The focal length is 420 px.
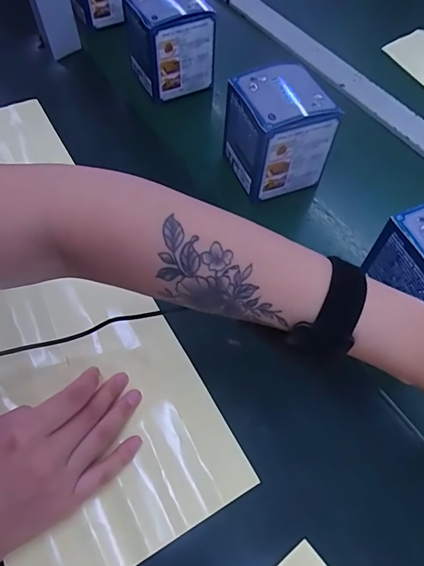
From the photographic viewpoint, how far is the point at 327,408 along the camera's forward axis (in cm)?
32.6

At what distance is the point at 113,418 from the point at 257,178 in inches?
10.19

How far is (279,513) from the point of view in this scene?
0.284m

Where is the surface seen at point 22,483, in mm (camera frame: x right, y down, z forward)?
(-113, 120, 250)

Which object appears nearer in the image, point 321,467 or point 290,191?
point 321,467

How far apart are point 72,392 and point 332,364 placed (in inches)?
7.82

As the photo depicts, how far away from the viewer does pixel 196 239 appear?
0.217 meters

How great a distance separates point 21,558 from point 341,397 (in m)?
0.247

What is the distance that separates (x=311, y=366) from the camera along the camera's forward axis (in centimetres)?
33.6

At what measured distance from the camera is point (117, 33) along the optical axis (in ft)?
1.875

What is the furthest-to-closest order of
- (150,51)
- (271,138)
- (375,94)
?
(375,94)
(150,51)
(271,138)

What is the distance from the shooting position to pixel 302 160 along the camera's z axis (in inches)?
16.26

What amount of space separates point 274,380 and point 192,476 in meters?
0.093

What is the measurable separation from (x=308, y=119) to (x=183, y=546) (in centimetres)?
34.6

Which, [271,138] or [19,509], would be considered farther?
[271,138]

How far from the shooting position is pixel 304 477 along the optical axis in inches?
11.76

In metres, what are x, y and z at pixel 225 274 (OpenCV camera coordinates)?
(0.007, -0.005, 0.222)

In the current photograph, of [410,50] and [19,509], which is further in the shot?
[410,50]

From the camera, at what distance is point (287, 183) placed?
1.418 feet

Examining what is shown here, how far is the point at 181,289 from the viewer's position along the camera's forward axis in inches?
9.01

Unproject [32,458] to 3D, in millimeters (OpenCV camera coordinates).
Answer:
(-108, 105, 252)

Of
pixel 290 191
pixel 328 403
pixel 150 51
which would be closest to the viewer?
pixel 328 403

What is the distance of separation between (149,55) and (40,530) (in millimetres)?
488
